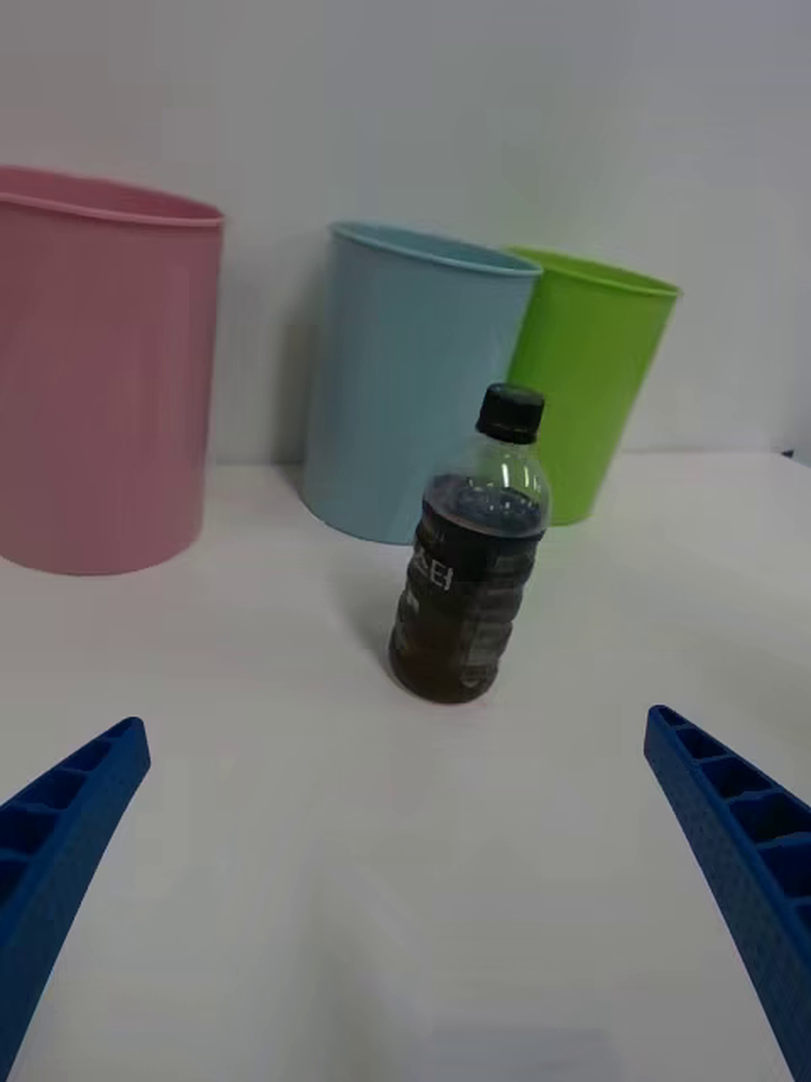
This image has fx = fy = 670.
| the PET bottle @ (x=470, y=565) maximum length | 7.3 in |
| the PET bottle @ (x=470, y=565) range from camera | 13.6 in |
| the bright green bin @ (x=592, y=403) depth value | 22.2 in |
| deeper of the pink bin @ (x=97, y=389) and the light blue bin @ (x=411, y=403) | the light blue bin |
| the PET bottle @ (x=470, y=565) real width | 2.6 in |
